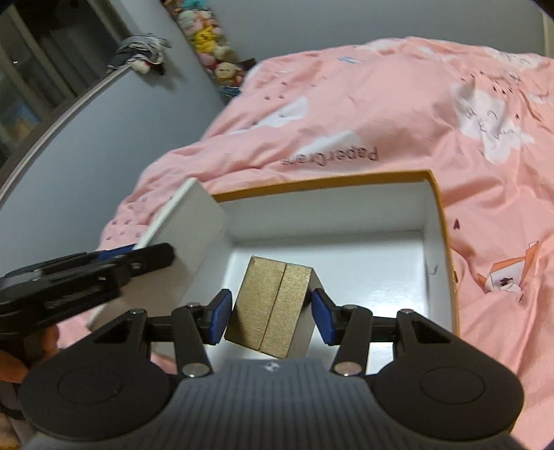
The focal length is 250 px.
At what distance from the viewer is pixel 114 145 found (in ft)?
3.746

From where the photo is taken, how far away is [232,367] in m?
0.058

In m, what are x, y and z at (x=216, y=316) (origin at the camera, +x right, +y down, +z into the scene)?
(-0.023, 0.034, 0.101)

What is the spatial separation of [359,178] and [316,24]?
5.340 feet

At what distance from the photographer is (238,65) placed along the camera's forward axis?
1.549 metres

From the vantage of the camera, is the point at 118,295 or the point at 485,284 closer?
the point at 118,295

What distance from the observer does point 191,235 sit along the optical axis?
0.227m

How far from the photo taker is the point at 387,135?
0.353 meters

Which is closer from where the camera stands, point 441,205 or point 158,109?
point 441,205

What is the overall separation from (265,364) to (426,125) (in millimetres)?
406

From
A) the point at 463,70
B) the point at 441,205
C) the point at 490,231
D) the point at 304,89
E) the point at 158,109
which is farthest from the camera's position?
the point at 158,109

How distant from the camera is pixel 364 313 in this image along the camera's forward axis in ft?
0.293

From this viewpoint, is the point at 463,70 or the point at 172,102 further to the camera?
the point at 172,102

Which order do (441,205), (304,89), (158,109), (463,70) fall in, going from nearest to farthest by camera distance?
(441,205), (463,70), (304,89), (158,109)

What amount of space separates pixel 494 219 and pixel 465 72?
1.149ft

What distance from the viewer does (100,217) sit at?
3.686 ft

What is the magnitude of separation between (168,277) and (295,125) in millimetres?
396

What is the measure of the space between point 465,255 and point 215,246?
1.141 ft

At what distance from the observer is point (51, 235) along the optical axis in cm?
88.9

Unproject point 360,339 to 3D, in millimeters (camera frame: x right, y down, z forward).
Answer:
(27, 32, 72)

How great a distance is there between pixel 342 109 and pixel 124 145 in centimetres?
124.3

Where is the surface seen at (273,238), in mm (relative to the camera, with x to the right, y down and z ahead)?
(3, 7, 399)

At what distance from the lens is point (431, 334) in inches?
2.73
